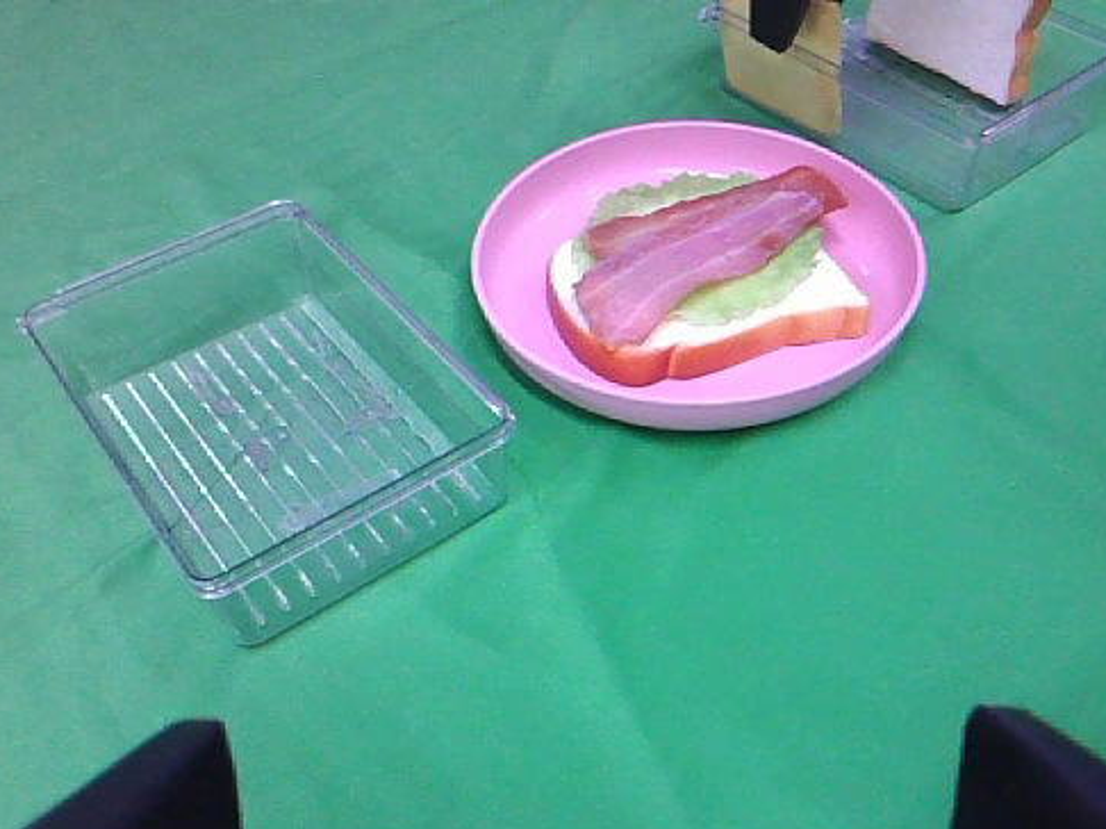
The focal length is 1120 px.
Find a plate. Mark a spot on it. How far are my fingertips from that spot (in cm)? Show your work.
Where the fingertips would meet: at (591, 792), depth ≈ 12.1 cm
Plate: at (547, 203), depth ≈ 57.5 cm
Ahead = object depth − fingertip depth = 57.5 − 12.1 = 45.4 cm
Right of the fingertips ≈ -2.3 cm
Down from the fingertips ≈ -18.1 cm
Total distance = √(ahead² + right² + down²) = √(45.4² + (-2.3)² + (-18.1)²) = 48.9 cm
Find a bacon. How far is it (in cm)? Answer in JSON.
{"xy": [629, 290], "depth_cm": 51.0}
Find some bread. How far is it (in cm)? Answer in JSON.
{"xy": [984, 44], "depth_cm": 63.6}
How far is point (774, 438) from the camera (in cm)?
48.8
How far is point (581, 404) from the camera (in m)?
0.489
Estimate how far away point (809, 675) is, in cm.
41.1
